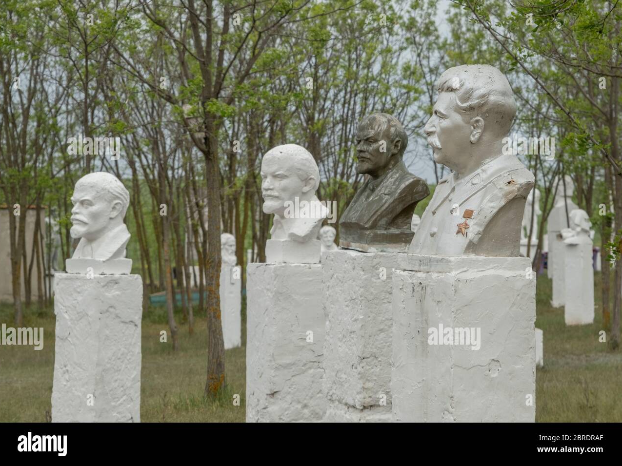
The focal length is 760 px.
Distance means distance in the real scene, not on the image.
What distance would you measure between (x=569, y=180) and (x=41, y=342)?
13761mm

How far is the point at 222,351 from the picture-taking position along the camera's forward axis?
8921mm

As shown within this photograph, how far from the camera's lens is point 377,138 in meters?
5.90

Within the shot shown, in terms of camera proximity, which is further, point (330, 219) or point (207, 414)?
point (330, 219)

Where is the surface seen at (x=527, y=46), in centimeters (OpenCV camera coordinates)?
(207, -178, 731)

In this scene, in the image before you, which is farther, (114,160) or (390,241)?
(114,160)

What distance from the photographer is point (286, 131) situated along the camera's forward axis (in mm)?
17203

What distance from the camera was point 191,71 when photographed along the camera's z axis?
36.6 feet

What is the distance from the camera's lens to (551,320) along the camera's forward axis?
15.8 meters

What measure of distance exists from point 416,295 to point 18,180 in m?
12.1

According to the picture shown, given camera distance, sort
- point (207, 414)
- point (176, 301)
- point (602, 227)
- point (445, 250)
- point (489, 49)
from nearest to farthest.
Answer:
point (445, 250), point (207, 414), point (602, 227), point (489, 49), point (176, 301)

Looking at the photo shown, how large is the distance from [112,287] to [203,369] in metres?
5.12

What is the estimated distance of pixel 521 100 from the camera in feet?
56.0

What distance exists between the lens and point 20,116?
16713mm

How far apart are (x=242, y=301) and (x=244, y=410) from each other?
11548 millimetres

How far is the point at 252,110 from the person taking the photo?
15.1 metres

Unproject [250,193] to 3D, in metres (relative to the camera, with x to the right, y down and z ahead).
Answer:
(-1.44, -0.94, 18.22)

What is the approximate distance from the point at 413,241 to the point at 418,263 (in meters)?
0.41

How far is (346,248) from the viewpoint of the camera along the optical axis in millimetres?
5891

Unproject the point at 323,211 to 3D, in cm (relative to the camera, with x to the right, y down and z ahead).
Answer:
(12, -20, 700)

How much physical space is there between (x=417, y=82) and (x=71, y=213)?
36.1 ft

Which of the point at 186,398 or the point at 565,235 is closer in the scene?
the point at 186,398
